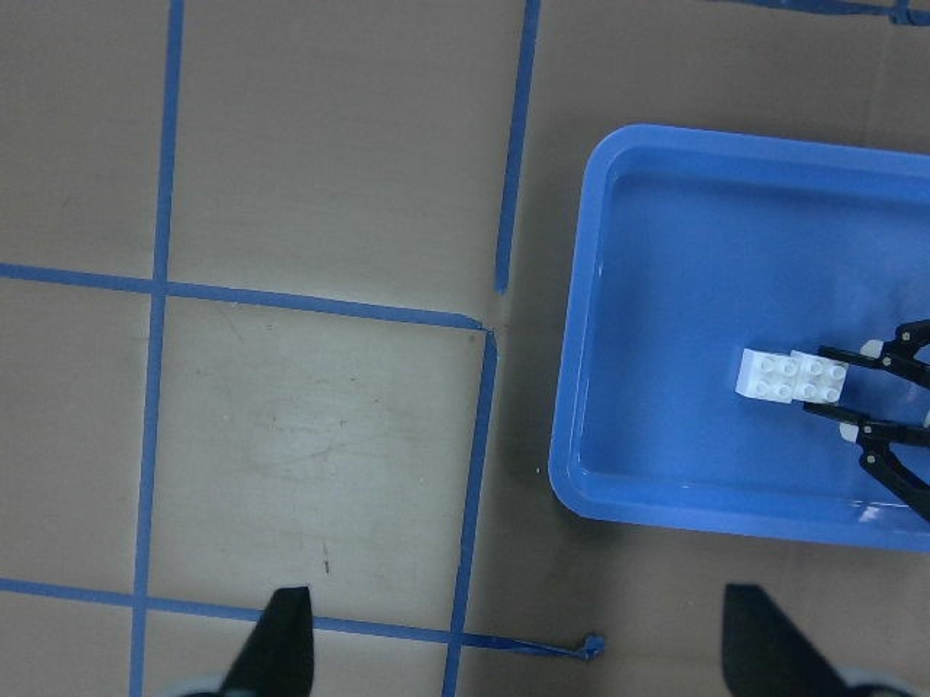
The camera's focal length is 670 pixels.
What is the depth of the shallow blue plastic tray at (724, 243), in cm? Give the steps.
Real size ≈ 26.5 cm
Edges: (736, 532), (777, 139)
Size in the image = √((777 - 736)² + (532 - 139)²) = 395 px
Distance = focal length × real size / size in the image = 670 × 26.5 / 395 = 44.9 cm
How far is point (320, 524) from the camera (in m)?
0.503
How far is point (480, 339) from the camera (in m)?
0.484
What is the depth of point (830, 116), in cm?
46.3
